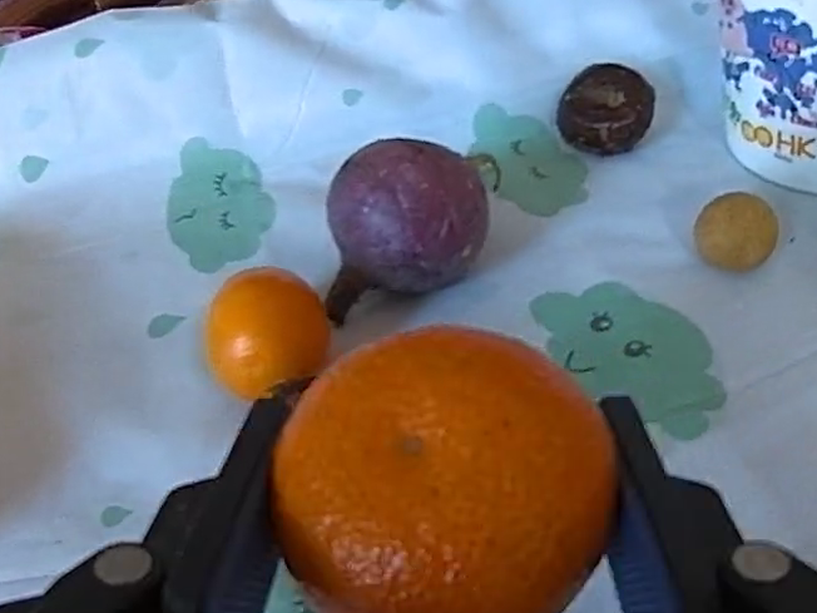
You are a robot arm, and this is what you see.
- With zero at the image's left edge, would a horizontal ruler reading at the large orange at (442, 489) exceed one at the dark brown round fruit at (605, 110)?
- No
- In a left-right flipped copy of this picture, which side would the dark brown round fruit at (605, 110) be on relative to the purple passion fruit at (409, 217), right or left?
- Left
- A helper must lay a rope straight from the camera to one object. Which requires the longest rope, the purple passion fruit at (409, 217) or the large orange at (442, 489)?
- The purple passion fruit
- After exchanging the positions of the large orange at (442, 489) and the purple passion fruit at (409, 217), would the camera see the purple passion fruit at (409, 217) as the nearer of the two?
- Yes
